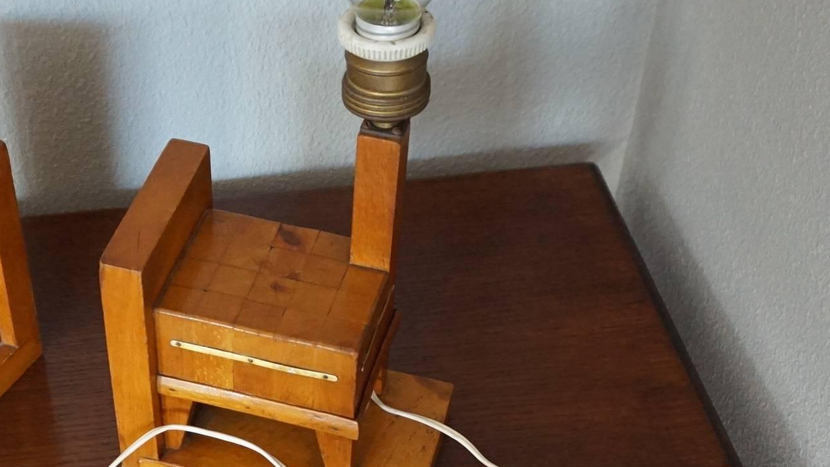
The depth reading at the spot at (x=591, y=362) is 931 mm.
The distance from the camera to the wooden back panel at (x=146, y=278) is 795 mm.
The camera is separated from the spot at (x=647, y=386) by 915 mm.
